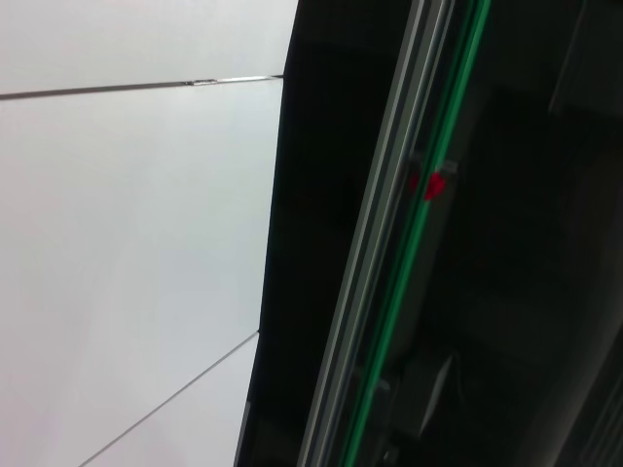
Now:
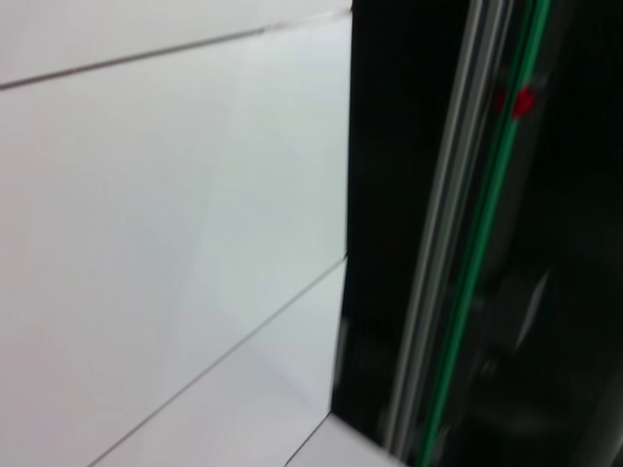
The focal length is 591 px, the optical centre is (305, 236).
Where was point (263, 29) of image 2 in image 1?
[192, 83]
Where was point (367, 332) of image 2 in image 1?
[271, 412]
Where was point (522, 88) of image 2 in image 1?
[434, 172]
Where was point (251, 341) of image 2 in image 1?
[149, 419]
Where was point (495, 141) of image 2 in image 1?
[407, 225]
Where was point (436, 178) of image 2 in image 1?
[350, 256]
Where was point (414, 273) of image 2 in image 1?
[323, 352]
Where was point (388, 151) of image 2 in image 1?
[304, 226]
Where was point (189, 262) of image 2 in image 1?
[85, 324]
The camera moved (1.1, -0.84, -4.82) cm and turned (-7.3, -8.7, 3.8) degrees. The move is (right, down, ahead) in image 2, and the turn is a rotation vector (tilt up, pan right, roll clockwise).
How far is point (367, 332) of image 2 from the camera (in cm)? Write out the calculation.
In image 1: (271, 412)
Lens distortion: small
Corrected for the turn = (271, 412) rotated by (7.3, 8.7, -3.8) degrees = (370, 332)
Shift in x = 370 − 367 = 3 px, too small to triangulate
Depth ≈ 282.3 cm
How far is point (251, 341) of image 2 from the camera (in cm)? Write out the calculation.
In image 1: (149, 419)
Lens distortion: small
Corrected for the turn = (149, 419) rotated by (7.3, 8.7, -3.8) degrees = (255, 342)
Shift in x = 255 − 251 = 4 px, too small to triangulate
Depth ≈ 85.1 cm
